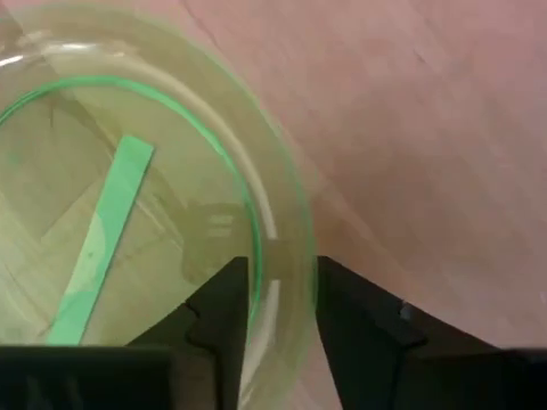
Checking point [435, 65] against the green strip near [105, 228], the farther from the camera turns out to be the green strip near [105, 228].
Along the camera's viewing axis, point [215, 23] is 4 inches out.
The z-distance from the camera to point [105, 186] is 5 inches.
